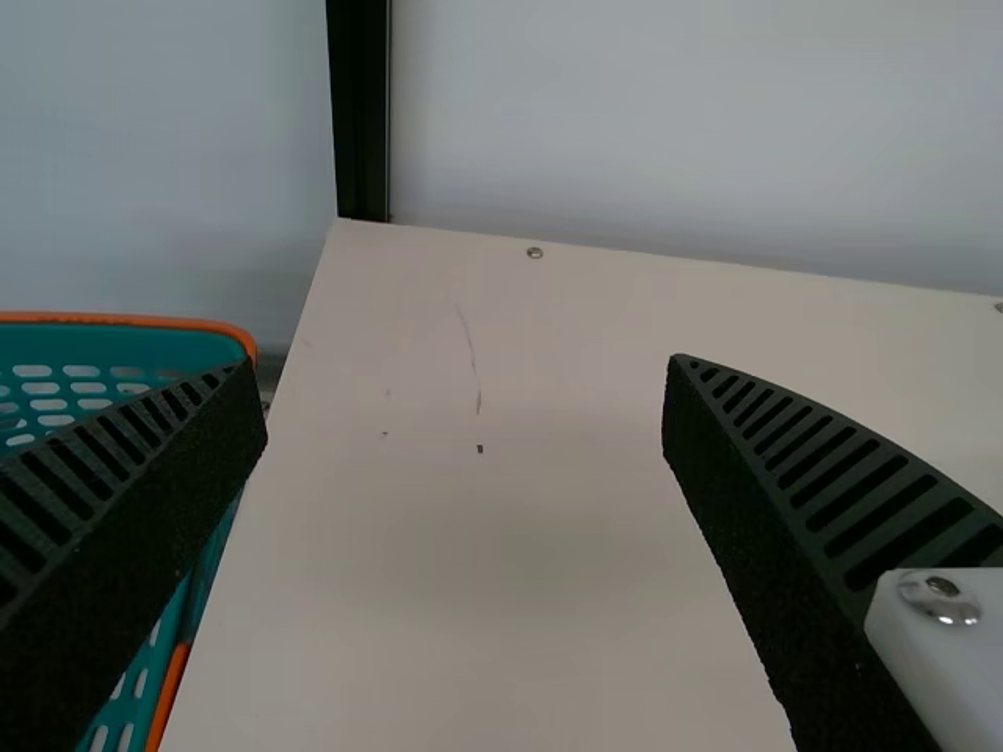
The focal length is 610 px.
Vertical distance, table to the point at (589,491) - 0.000 m.
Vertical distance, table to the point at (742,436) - 0.233 m.
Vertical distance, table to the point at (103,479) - 0.224 m.
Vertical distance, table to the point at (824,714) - 0.230 m.
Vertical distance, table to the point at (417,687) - 0.000 m.
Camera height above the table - 0.306 m.
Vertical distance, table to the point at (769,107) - 0.122 m.
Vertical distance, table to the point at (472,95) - 0.097 m.
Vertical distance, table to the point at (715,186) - 0.048 m.
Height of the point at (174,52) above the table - 0.099 m.
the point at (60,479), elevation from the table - 0.225 m.
